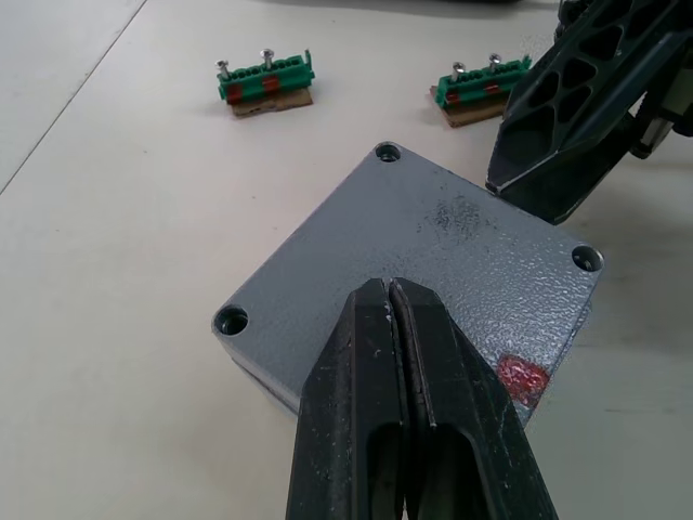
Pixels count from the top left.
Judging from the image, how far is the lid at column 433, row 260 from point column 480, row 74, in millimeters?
129

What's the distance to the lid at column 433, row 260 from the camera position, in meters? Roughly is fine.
0.11

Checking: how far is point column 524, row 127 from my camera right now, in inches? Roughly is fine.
5

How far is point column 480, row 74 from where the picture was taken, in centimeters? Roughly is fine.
20

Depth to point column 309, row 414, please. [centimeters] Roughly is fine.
6

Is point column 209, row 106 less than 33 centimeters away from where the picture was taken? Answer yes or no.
Yes

